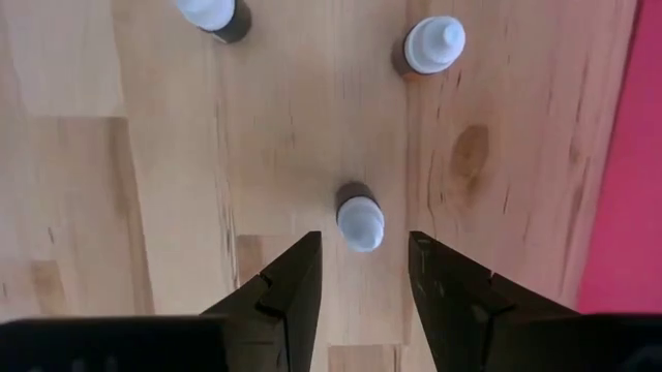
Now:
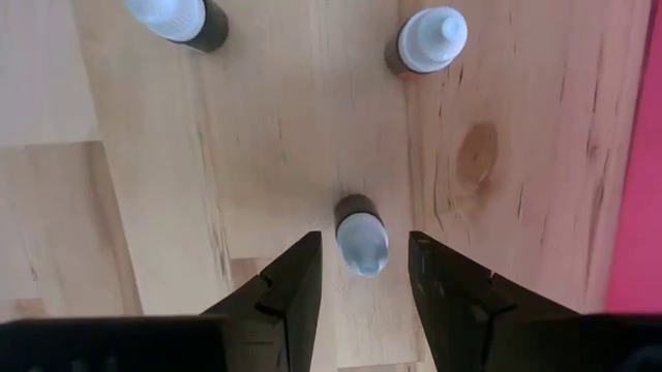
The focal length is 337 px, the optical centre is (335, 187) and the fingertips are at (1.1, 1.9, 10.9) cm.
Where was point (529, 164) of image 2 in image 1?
[516, 165]
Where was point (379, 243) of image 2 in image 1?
[375, 224]
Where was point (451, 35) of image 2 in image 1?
[451, 41]
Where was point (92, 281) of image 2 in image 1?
[105, 250]
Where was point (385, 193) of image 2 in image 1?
[383, 182]
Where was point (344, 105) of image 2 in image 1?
[352, 100]
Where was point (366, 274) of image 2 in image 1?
[363, 249]
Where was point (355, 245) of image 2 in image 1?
[354, 225]
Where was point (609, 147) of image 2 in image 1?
[589, 154]
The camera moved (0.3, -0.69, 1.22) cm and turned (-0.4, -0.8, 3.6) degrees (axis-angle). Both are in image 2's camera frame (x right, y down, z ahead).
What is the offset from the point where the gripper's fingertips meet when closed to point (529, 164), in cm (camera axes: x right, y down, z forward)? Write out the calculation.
In image 1: (516, 165)
Lens distortion: small
With the camera's turn undone = (516, 165) rotated by (0.4, 0.8, -3.6) degrees = (520, 151)
Shift in y = 151 − 164 = -13 px
Pixels from centre = 151 − 187 = -36 px
Depth = (focal length × move down − pixels from centre × move ahead) / shift = (337 × (-0.69) − (-36) × 1.22) / (-13) = (-232.53 − (-43.92)) / (-13) = -188.61 / (-13) = 14.5 cm
Right of the camera = (x − centre x) × depth / focal length = (529 − 335) × 14.5 / 337 = 8.3 cm
Down from the camera = (y − centre y) × depth / focal length = (164 − 187) × 14.5 / 337 = -1.0 cm
From the fingertips = (right, down, depth) − fingertips = (8.3, -1.0, 14.5) − (1.1, 1.9, 10.9) = (7.2, -2.9, 3.6) cm
Between the fingers? no
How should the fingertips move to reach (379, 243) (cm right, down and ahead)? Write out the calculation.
In image 1: (375, 224)
Lens distortion: small
With the camera's turn undone = (375, 224) rotated by (0.4, 0.8, -3.6) degrees = (382, 219)
Shift in y = 219 − 243 = -24 px
Pixels from centre = 219 − 187 = 32 px
Depth = (focal length × move down − pixels from centre × move ahead) / shift = (337 × (-0.69) − 32 × 1.22) / (-24) = (-232.53 − 39.04) / (-24) = -271.57 / (-24) = 11.3 cm
Right of the camera = (x − centre x) × depth / focal length = (379 − 335) × 11.3 / 337 = 1.5 cm
Down from the camera = (y − centre y) × depth / focal length = (243 − 187) × 11.3 / 337 = 1.9 cm
From the fingertips = (right, down, depth) − fingertips = (1.5, 1.9, 11.3) − (1.1, 1.9, 10.9) = (0.4, 0.0, 0.4) cm
Between the fingers? yes
